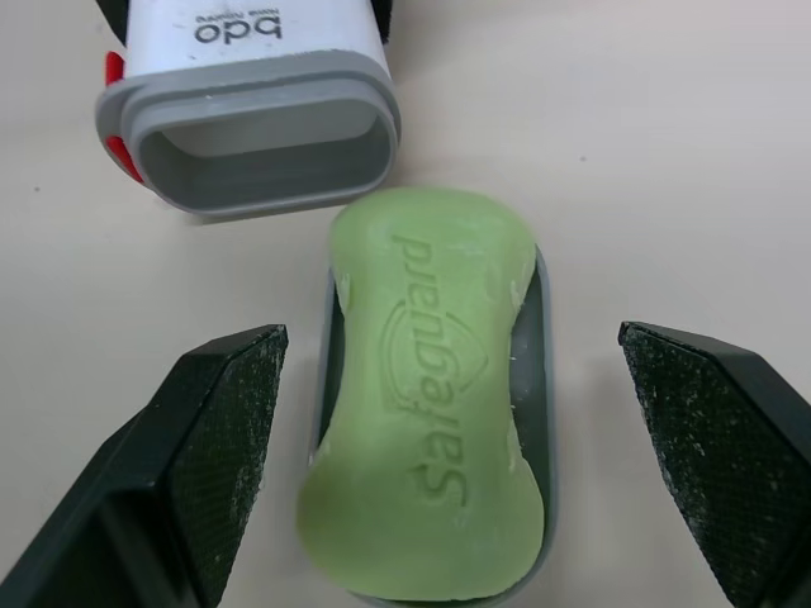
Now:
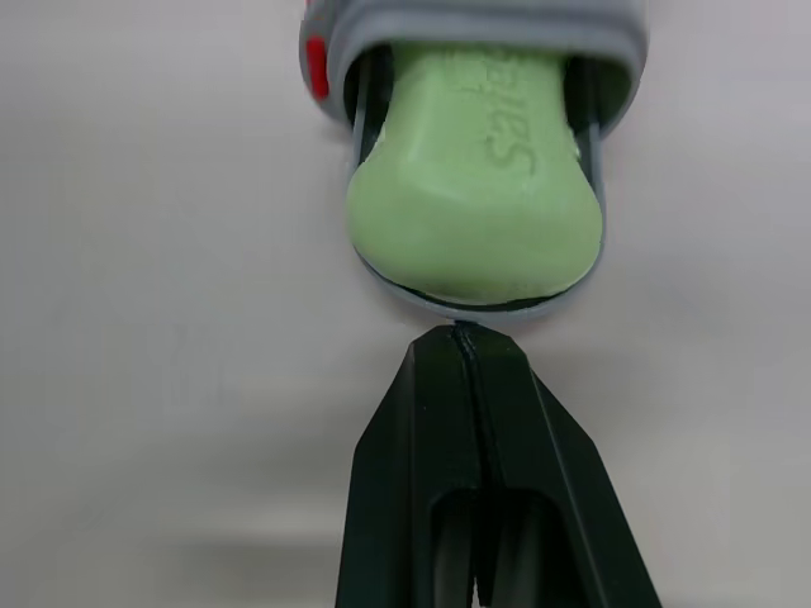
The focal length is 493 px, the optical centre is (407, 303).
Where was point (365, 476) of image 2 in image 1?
on the gripper
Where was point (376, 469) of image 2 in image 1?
on the gripper
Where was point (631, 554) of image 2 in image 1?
on the gripper
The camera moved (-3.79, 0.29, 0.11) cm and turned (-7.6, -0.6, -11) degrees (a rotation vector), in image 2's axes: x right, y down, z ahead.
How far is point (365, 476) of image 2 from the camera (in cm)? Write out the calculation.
In image 1: it moves with the camera, so can't triangulate
Depth by eye ≈ 6.1 cm
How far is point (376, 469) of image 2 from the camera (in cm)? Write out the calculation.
In image 1: it moves with the camera, so can't triangulate
Depth by eye ≈ 6.2 cm
